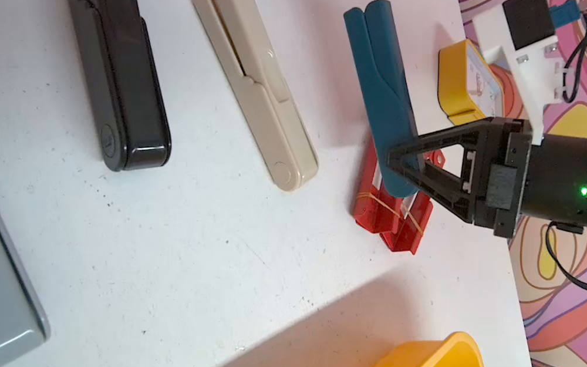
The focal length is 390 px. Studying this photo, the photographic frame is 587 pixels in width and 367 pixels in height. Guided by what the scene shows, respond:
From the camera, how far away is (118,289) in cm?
22.5

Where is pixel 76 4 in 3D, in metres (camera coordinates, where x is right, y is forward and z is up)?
(-0.110, 0.225, 0.087)

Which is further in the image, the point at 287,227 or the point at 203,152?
the point at 287,227

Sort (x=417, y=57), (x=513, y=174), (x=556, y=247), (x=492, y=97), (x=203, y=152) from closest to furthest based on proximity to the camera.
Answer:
(x=513, y=174), (x=203, y=152), (x=417, y=57), (x=492, y=97), (x=556, y=247)

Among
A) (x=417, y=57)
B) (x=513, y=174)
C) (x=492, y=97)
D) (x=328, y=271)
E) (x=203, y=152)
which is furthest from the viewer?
(x=492, y=97)

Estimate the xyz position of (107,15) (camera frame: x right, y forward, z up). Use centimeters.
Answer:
(-9.1, 21.6, 7.9)

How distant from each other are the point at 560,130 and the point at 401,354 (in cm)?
49.3

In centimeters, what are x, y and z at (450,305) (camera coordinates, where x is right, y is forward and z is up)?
(19.5, 45.9, -14.1)

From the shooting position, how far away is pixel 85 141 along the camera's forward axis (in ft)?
0.746

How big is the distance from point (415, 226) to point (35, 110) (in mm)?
317

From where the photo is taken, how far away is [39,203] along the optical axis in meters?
0.209

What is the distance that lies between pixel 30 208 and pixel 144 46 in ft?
0.305

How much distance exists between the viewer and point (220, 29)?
0.917ft

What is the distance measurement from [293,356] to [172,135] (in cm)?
16.9

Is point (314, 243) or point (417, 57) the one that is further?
point (417, 57)

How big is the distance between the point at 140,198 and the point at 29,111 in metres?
0.064

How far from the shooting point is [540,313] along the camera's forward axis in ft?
2.159

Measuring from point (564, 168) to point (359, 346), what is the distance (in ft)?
0.702

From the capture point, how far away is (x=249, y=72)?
0.280 m

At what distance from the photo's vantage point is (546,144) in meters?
0.250

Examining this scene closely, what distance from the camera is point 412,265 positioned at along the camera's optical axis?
0.419m

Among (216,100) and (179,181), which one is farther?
(216,100)

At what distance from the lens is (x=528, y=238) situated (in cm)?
65.8
